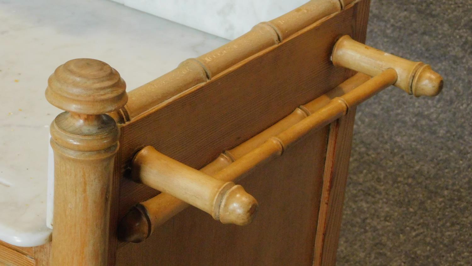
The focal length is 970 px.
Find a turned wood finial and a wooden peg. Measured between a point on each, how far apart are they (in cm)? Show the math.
Turned wood finial: at (383, 61), depth ≈ 112.6 cm
Wooden peg: at (194, 187), depth ≈ 85.2 cm
Gap across the image ≈ 24.5 cm
Depth gap = 112.6 - 85.2 = 27.4 cm
Straight-line distance = √(gap across the image² + depth gap²) = √(24.5² + 27.4²) = 36.8 cm
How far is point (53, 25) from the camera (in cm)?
134.1
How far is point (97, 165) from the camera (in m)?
0.812
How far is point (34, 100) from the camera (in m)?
1.114
